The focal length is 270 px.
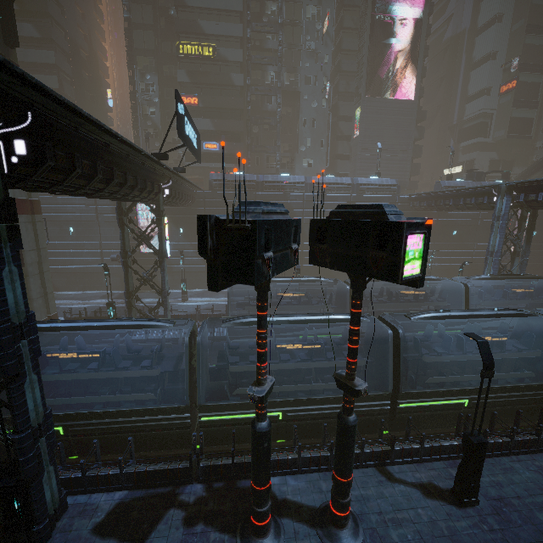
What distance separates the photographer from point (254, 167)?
43.8 metres

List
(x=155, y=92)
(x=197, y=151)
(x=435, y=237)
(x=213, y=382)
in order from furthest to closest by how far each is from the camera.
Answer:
(x=155, y=92)
(x=435, y=237)
(x=197, y=151)
(x=213, y=382)

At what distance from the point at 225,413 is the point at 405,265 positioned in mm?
9029

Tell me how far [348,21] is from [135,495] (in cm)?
5946

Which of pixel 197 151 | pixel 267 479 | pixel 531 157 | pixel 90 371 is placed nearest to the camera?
pixel 267 479

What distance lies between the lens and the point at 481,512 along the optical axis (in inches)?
347

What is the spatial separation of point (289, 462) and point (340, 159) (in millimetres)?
46864

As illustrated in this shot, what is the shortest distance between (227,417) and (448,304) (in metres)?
17.0

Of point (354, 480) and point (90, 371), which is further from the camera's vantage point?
point (90, 371)

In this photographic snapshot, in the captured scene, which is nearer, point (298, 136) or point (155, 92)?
point (155, 92)

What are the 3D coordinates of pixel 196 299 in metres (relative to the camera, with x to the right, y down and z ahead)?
(-8.34, 3.16, 30.16)

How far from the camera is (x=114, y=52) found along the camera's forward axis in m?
62.8

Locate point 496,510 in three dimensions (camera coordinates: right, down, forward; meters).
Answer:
(7.38, 7.83, 8.90)

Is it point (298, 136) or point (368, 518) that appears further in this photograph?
point (298, 136)

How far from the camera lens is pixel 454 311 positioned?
1244 centimetres

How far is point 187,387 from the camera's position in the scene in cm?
1042

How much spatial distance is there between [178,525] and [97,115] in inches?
2360

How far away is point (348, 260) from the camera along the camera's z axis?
6.40 metres

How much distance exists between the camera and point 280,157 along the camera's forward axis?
1649 inches

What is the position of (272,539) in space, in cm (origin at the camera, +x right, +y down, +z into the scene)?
(4, 773, 784)

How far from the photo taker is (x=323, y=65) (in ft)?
137

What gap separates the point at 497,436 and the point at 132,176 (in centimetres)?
2021

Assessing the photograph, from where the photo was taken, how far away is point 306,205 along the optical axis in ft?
110
